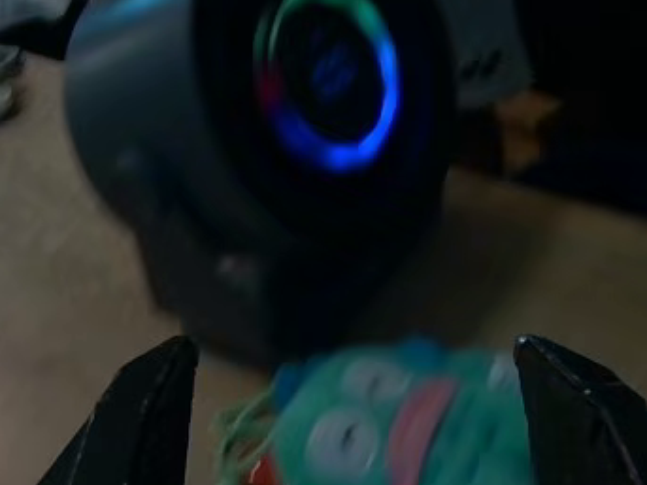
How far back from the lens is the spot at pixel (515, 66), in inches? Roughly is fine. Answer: Somewhere near 36 inches.
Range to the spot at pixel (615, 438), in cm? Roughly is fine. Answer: It's roughly 8 centimeters from the lens.
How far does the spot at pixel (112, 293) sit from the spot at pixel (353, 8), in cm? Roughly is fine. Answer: 19 centimeters
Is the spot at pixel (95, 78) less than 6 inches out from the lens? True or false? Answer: False.
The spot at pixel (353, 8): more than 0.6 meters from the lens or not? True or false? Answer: False.
